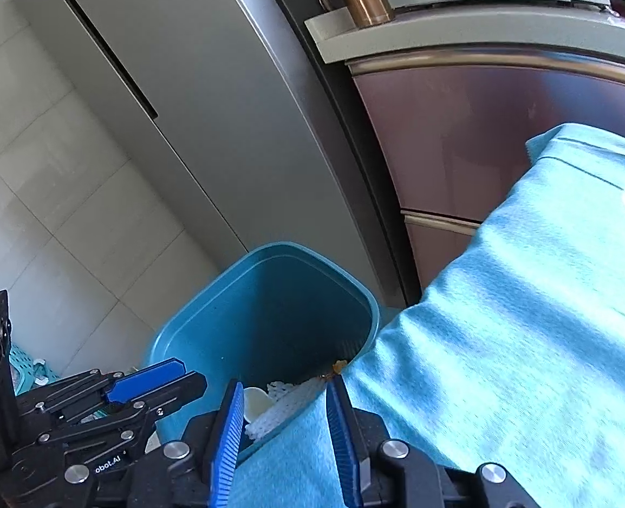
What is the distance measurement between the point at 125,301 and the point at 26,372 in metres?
0.529

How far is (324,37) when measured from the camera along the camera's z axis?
46.6cm

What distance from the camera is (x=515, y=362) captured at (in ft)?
0.364

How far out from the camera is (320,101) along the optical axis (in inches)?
20.87

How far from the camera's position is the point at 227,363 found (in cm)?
36.3

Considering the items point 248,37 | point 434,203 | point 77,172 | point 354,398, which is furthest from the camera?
point 77,172

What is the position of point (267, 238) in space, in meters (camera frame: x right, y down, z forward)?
(-0.127, -0.045, 0.941)

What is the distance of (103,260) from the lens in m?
1.130

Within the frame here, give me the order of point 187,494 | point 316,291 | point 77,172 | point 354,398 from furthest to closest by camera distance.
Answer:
point 77,172 > point 316,291 > point 354,398 > point 187,494

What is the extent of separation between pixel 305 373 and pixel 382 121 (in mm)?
431

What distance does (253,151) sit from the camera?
0.666 meters

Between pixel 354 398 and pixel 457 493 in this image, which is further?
pixel 354 398

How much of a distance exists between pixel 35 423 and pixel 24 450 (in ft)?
0.116

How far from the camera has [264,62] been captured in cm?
45.9

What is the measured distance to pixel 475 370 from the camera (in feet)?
0.382

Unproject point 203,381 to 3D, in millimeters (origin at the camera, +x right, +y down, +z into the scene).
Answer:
(-69, 80, 192)

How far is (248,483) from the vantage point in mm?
116

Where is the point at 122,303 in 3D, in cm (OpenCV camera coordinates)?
(-78.9, 18.5, 121.1)

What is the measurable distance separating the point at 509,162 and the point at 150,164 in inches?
41.85

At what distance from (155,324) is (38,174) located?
0.826m

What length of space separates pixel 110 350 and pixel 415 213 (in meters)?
1.286

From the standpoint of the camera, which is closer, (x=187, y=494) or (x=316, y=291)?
(x=187, y=494)
